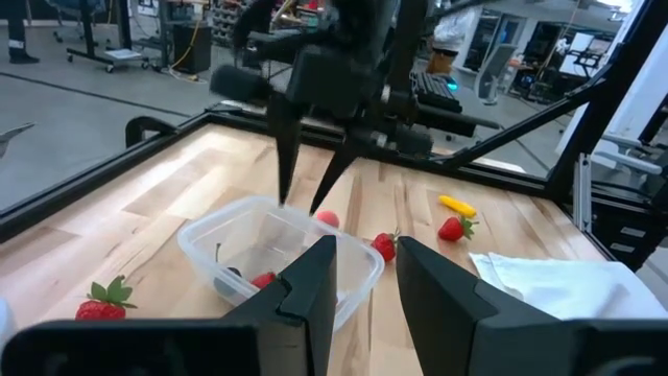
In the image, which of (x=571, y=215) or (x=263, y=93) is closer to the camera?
(x=263, y=93)

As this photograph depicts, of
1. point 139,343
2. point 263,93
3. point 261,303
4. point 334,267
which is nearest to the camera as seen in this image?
point 139,343

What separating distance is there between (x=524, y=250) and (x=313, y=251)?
515mm

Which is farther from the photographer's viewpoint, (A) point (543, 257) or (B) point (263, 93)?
(A) point (543, 257)

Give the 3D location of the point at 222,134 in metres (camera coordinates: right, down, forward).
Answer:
(-0.219, -0.109, 0.647)

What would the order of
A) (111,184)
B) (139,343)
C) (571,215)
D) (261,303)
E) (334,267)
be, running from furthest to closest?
(571,215), (111,184), (334,267), (261,303), (139,343)

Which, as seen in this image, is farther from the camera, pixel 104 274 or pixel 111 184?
pixel 111 184

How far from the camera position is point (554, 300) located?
0.42 m

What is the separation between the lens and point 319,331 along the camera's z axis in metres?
0.07

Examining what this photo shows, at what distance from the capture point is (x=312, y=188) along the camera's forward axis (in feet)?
1.72

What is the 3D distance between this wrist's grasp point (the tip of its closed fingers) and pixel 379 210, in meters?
0.41

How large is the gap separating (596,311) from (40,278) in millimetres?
594

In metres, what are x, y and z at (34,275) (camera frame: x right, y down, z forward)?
(-0.265, 0.074, 0.293)

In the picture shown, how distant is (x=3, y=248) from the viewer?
31.0cm

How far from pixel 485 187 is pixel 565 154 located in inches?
6.27

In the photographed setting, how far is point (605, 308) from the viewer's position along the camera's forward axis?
1.376ft

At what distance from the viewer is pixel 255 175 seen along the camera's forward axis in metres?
0.53

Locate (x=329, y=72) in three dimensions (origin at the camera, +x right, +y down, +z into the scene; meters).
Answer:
(-0.006, -0.085, 0.242)

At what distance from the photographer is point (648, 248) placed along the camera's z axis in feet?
2.59

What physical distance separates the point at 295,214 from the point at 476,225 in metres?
0.33

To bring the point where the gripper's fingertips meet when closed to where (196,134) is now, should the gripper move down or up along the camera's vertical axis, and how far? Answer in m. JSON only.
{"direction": "up", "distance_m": 0.124}

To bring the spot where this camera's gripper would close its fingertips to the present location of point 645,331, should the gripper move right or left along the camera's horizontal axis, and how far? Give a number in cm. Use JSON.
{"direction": "right", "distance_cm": 2.2}

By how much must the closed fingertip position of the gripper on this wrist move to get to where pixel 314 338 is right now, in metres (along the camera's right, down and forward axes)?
(-0.014, 0.009, -0.044)

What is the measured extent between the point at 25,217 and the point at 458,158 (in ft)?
2.15

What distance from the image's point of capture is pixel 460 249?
1.561 feet

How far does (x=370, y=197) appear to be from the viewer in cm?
54.3

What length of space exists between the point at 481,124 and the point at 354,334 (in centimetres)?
71.6
